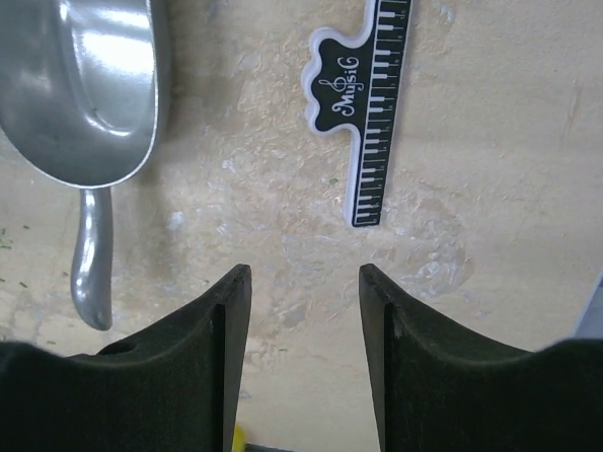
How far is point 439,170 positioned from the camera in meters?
0.21

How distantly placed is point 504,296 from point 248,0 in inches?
8.37

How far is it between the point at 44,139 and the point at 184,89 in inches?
2.88

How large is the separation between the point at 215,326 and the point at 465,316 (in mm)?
199

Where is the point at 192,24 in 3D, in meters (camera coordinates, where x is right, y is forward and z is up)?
(-0.052, 0.190, 0.096)

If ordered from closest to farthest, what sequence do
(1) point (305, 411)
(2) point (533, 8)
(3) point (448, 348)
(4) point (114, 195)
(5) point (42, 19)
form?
(3) point (448, 348) → (2) point (533, 8) → (5) point (42, 19) → (4) point (114, 195) → (1) point (305, 411)

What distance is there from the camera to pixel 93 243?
8.26 inches

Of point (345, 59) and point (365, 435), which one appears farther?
point (365, 435)

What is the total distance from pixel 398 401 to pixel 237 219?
16.7 centimetres

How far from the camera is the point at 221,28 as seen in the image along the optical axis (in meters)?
0.19

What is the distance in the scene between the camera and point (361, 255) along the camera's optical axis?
0.24 meters

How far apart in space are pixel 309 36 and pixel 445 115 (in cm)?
7.5

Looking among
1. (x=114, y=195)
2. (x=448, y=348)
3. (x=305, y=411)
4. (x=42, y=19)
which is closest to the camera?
(x=448, y=348)

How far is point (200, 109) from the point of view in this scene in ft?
0.68

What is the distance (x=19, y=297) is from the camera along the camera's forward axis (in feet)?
0.95

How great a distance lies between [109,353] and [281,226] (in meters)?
0.17

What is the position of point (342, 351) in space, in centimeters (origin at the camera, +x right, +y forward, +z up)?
(2.8, 27.2, -8.6)

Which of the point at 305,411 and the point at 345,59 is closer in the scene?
the point at 345,59

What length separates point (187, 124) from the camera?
0.698ft

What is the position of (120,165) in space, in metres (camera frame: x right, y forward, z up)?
(-0.090, 0.199, 0.030)

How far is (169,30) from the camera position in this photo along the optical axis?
193 millimetres

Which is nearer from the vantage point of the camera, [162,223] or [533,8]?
[533,8]

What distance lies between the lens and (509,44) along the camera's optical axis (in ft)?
0.57
